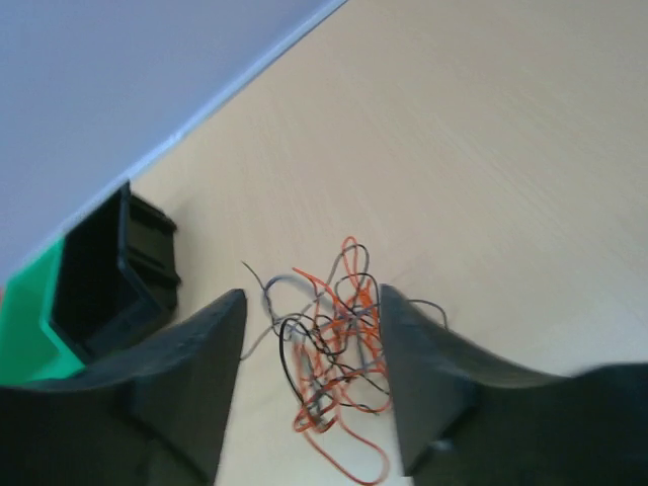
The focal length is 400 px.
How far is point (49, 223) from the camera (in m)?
0.718
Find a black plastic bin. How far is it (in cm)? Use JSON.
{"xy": [106, 250], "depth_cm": 53.1}
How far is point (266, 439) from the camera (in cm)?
30.6
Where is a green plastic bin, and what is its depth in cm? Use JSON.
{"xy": [34, 353], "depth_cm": 49.7}
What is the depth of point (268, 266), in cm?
39.3
